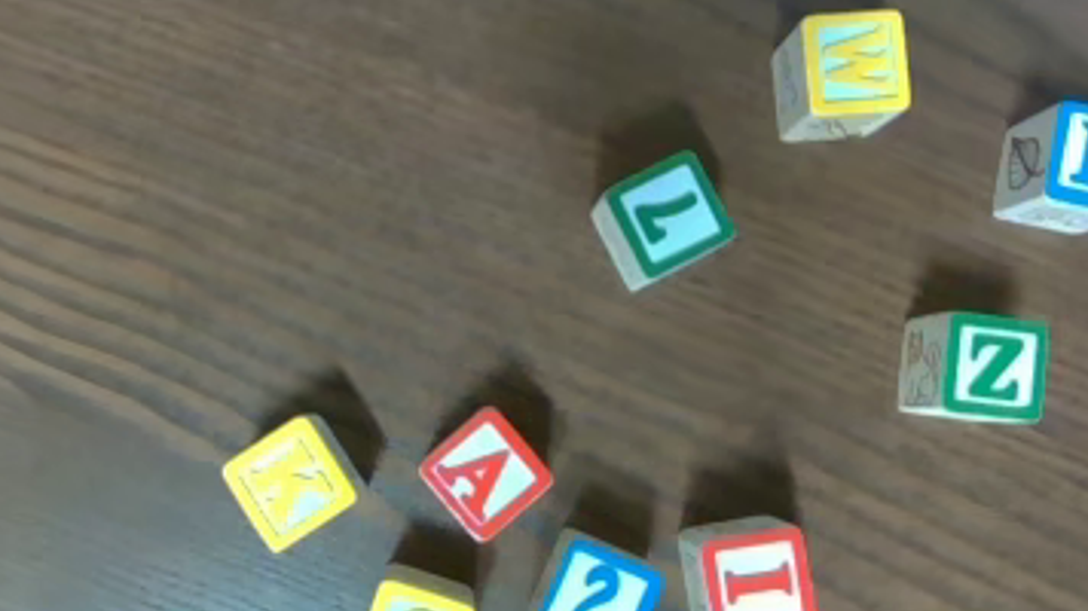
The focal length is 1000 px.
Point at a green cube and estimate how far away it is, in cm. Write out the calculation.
Pixel: (973, 355)
Endpoints: (969, 421), (978, 317)
Size in pixels = √((978 - 969)² + (421 - 317)²) = 104 px
Actual size ≈ 3.0 cm
Distance = focal length · actual size / size in pixels = 1000 · 3.0 / 104 = 28.8 cm
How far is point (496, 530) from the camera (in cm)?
29.0
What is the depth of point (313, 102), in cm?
32.6
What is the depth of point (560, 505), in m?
0.320
